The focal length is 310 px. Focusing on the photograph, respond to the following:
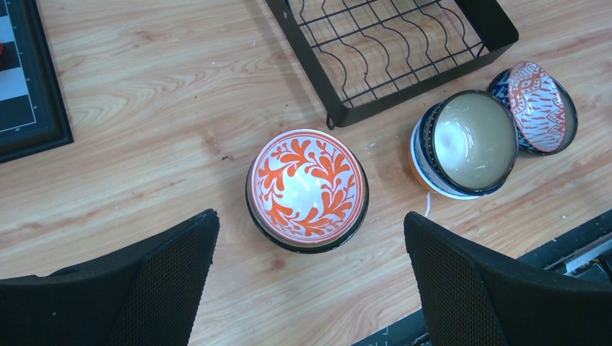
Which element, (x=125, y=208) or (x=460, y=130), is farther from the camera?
(x=460, y=130)

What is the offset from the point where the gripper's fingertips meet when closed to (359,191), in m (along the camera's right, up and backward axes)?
(0.050, 0.003, -0.174)

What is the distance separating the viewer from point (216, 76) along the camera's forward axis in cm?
41.7

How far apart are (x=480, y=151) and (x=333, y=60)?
23.1 cm

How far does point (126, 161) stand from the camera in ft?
1.218

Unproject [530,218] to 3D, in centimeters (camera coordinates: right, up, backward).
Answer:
(30.2, -5.9, -42.4)

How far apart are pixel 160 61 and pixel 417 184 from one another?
37.9 centimetres

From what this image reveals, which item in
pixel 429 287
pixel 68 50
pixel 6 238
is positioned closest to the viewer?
pixel 429 287

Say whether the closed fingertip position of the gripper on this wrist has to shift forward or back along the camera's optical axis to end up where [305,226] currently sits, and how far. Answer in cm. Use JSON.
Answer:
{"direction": "forward", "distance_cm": 17.8}

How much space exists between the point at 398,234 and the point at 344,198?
0.351ft

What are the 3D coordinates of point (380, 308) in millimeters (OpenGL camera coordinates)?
(82, -157, -367)

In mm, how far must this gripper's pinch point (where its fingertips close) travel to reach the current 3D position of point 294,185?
200

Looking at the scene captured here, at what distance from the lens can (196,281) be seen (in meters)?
0.121

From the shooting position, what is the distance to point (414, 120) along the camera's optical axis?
0.439 meters

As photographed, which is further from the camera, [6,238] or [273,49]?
[273,49]

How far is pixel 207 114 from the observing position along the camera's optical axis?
0.400 metres

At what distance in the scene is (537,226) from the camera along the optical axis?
0.423 metres

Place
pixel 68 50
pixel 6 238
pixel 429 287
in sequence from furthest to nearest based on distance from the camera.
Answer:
pixel 68 50 > pixel 6 238 > pixel 429 287

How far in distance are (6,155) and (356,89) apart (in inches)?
16.78

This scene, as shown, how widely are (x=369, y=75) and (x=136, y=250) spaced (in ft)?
1.368

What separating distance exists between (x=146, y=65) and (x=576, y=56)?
0.673 meters

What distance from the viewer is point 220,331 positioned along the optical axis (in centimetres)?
33.8

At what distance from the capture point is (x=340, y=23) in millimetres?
466

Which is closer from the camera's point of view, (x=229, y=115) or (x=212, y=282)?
(x=212, y=282)

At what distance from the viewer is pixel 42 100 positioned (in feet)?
1.113

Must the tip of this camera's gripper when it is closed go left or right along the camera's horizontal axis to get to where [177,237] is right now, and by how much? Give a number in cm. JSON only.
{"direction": "left", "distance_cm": 4.5}

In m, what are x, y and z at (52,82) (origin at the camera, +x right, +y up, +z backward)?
(-0.309, 0.112, -0.367)
